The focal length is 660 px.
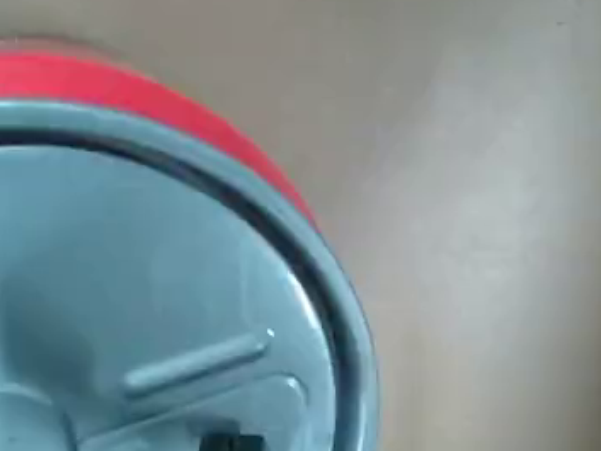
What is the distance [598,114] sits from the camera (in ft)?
1.388

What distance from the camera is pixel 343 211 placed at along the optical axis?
1.247 feet

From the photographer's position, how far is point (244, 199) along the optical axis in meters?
0.140

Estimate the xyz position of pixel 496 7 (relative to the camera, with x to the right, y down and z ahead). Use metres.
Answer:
(0.110, -0.122, 0.381)

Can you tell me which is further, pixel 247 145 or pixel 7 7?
pixel 7 7

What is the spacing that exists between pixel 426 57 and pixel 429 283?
5.32 inches

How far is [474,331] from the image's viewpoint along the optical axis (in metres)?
0.433

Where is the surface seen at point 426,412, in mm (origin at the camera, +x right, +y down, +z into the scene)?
(83, 125, 438)

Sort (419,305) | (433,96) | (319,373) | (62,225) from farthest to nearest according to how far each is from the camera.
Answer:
1. (419,305)
2. (433,96)
3. (319,373)
4. (62,225)

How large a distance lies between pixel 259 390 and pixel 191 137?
59 mm

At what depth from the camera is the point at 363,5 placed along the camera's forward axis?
35.4 cm

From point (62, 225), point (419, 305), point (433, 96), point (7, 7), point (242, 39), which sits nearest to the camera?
point (62, 225)

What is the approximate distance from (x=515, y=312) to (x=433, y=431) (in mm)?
97

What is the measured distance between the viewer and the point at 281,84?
0.349 meters

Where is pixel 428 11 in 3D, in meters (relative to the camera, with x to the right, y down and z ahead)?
(0.069, -0.116, 0.368)

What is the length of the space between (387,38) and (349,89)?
34mm

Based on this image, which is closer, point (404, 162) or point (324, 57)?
point (324, 57)

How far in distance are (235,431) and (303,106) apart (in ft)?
0.774

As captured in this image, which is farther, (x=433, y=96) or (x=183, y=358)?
(x=433, y=96)

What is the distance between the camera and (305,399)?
15.2cm

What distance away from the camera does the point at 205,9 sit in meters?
0.327

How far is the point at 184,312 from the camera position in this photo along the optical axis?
14.1 cm

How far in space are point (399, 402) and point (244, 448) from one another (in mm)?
305
